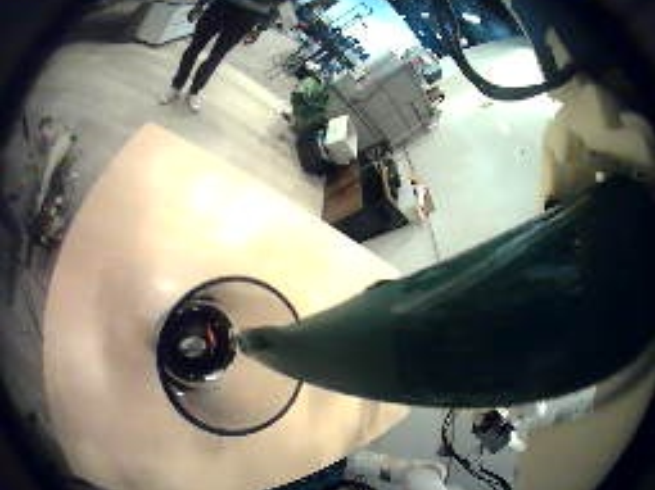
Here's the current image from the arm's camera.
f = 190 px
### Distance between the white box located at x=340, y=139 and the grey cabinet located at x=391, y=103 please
About 73.7 cm.

